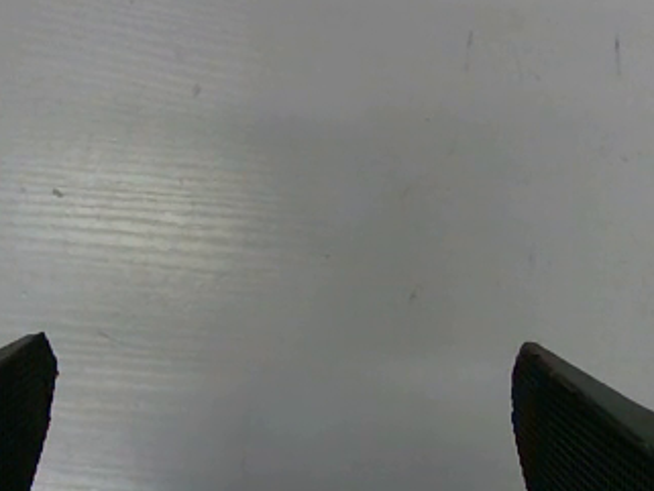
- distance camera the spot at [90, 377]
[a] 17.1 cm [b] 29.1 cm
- [b]
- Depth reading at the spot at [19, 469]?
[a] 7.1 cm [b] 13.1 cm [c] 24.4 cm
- [b]
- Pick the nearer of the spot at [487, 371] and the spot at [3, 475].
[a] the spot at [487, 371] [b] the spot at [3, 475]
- [b]
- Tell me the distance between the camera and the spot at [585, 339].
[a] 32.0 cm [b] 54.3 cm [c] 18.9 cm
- [a]
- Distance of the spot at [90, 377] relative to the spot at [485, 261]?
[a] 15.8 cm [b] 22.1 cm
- [a]
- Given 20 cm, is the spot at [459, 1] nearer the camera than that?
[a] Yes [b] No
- [b]
